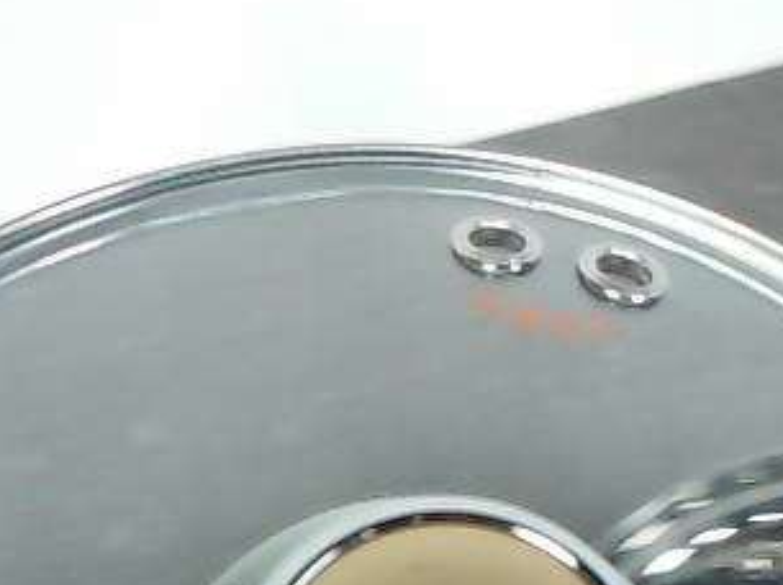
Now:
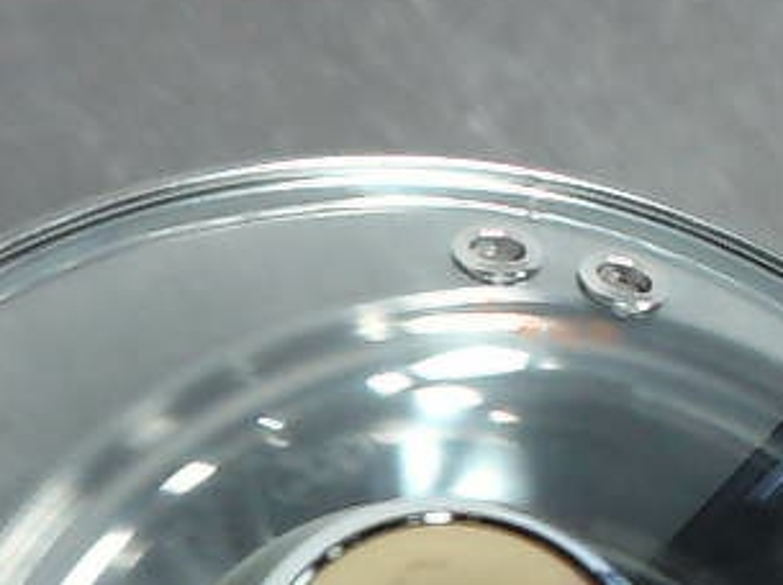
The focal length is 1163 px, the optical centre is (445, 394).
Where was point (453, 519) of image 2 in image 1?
moved
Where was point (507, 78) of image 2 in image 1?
out of view
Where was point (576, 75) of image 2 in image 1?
out of view
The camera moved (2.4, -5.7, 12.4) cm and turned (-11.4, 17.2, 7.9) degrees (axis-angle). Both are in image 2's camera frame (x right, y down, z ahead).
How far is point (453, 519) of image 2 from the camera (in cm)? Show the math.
Same point in image 1: it moved, so can't triangulate
Depth ≈ 11.5 cm
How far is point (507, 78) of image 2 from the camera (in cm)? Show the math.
Same point in image 1: out of view, so can't triangulate
Depth ≈ 53.3 cm
